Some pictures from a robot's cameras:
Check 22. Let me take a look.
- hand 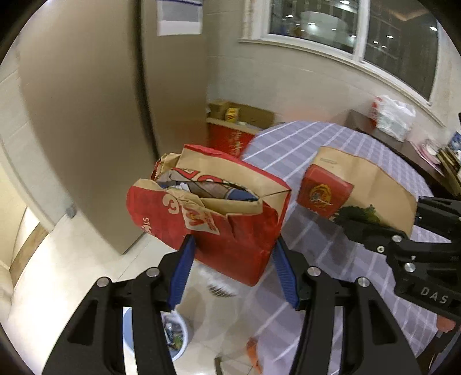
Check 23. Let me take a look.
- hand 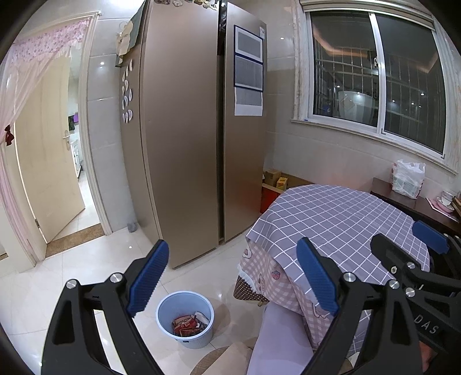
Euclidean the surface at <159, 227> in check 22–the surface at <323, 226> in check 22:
17.7 centimeters
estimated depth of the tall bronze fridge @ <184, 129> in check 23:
82.1 centimeters
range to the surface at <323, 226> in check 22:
19.0 centimeters
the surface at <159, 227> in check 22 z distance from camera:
12.0 centimeters
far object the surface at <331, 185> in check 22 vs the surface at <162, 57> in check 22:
The surface at <162, 57> in check 22
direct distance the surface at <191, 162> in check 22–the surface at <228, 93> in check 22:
134.8 centimeters
